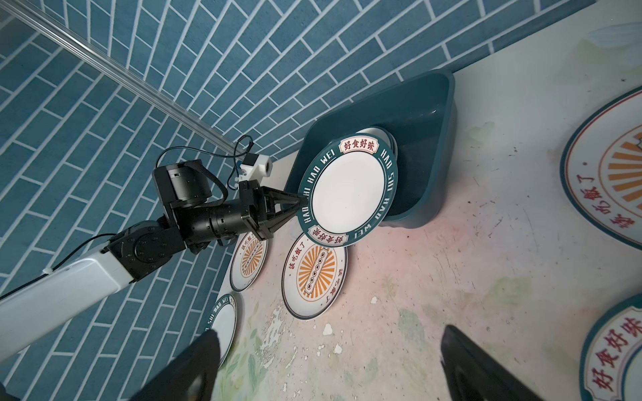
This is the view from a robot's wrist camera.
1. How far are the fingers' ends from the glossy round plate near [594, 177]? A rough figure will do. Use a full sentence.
The straight-line distance between the gripper tips and the glossy round plate near [594, 177] is 32 cm.
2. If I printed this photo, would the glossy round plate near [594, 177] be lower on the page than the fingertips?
No.
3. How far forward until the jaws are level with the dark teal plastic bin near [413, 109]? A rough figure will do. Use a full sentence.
Counting only the direction the gripper points, the dark teal plastic bin near [413, 109] is ahead of the jaw tips by 40 cm.
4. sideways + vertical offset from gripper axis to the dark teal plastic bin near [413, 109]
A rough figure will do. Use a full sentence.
In the gripper's frame, pointing the fingers straight at the dark teal plastic bin near [413, 109] calls for a shift of 17 cm to the right and 5 cm up.
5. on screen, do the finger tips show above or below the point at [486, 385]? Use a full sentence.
The finger tips appear above the point at [486, 385] in the image.
